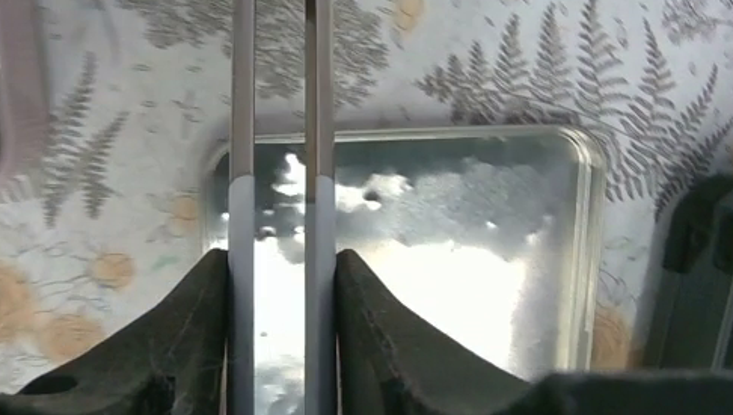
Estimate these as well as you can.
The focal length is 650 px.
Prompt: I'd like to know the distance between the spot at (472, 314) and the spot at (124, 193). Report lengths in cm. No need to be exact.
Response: 17 cm

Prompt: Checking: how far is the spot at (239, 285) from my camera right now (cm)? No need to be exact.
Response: 13 cm

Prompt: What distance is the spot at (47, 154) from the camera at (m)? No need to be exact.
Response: 0.26 m

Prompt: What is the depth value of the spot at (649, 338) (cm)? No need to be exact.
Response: 34 cm

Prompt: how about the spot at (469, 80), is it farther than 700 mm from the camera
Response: no

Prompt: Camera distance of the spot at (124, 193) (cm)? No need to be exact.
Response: 28 cm

